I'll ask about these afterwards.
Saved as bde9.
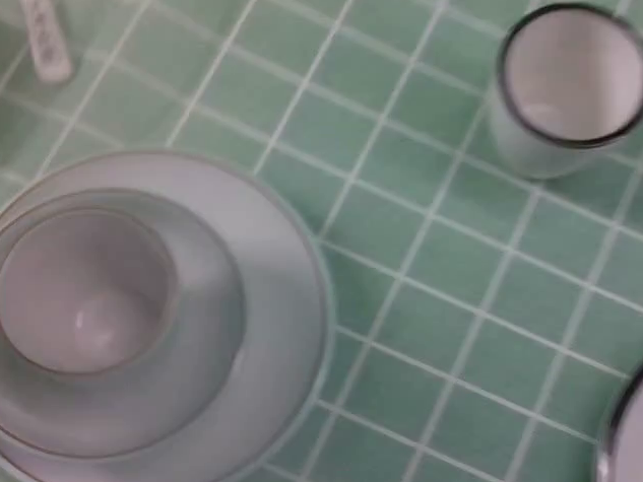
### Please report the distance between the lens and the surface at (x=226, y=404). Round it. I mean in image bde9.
About 45 cm

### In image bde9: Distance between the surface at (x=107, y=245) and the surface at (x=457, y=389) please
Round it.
About 19 cm

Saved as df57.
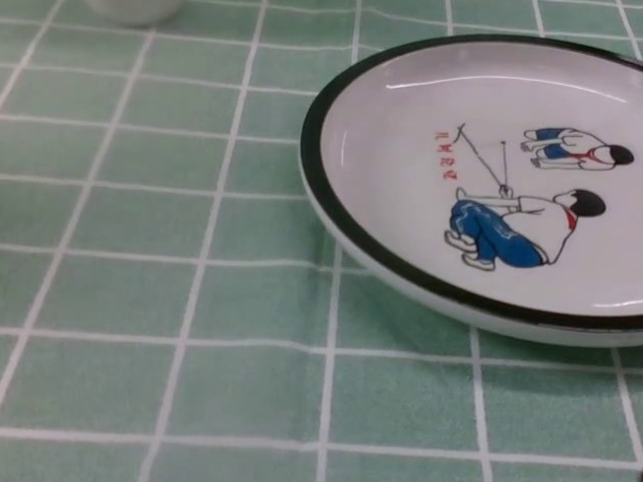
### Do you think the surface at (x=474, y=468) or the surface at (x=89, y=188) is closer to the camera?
The surface at (x=474, y=468)

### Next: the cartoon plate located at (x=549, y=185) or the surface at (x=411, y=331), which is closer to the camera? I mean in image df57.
The surface at (x=411, y=331)

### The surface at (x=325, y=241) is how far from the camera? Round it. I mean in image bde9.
About 50 cm

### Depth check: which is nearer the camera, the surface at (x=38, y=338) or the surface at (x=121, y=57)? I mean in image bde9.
The surface at (x=38, y=338)

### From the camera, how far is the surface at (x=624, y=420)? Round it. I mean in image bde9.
About 44 cm

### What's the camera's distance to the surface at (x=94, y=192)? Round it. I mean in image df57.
About 36 cm

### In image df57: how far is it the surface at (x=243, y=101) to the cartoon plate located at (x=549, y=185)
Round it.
About 14 cm

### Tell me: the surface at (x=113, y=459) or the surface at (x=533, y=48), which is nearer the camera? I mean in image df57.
The surface at (x=113, y=459)

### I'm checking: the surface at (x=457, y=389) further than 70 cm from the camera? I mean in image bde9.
No

